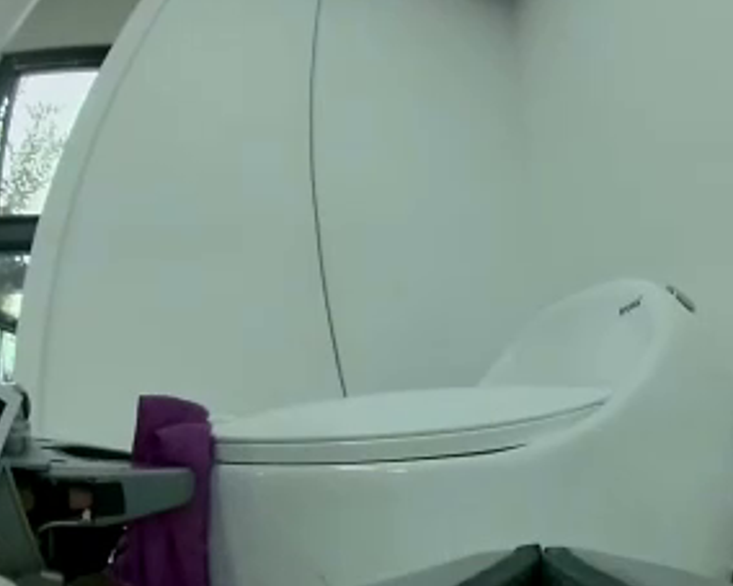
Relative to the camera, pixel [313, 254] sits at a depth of 120.5 centimetres.
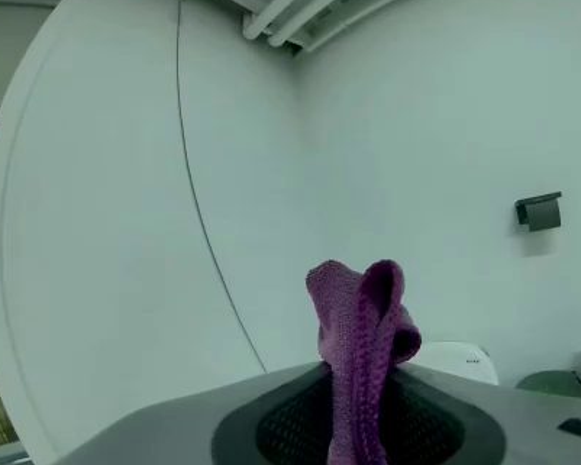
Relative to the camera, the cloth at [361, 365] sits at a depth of 8.2 centimetres.
